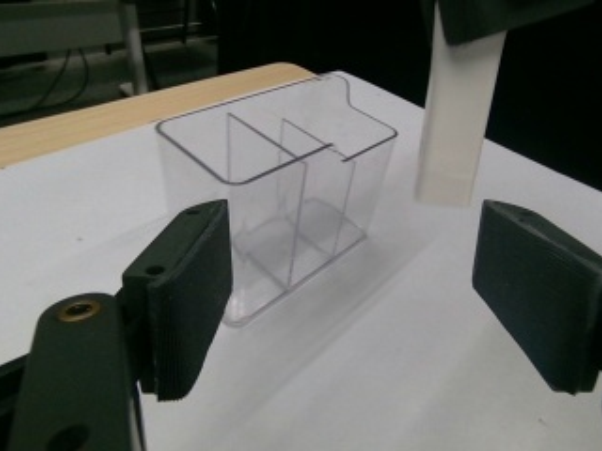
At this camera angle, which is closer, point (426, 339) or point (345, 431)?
point (345, 431)

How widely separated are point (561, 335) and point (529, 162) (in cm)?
39.2

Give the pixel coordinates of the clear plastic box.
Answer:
(279, 188)

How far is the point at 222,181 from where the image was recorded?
0.167 metres

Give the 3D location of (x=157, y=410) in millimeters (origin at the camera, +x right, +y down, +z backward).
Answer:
(-68, 88, -197)

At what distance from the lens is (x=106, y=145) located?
1.166 feet

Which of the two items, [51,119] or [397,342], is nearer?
[397,342]

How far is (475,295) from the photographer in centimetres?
26.9

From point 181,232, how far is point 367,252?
0.213 m

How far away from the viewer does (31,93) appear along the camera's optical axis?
5.572 ft

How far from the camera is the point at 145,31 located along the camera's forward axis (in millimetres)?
2142

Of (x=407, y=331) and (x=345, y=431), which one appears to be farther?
(x=407, y=331)

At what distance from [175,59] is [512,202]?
6.737 ft

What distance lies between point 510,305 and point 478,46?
0.260ft

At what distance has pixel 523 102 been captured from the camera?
731 millimetres

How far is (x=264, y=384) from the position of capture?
0.692ft

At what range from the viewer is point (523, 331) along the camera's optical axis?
87 mm

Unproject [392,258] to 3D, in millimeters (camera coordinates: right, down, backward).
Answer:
(65, 23, -288)
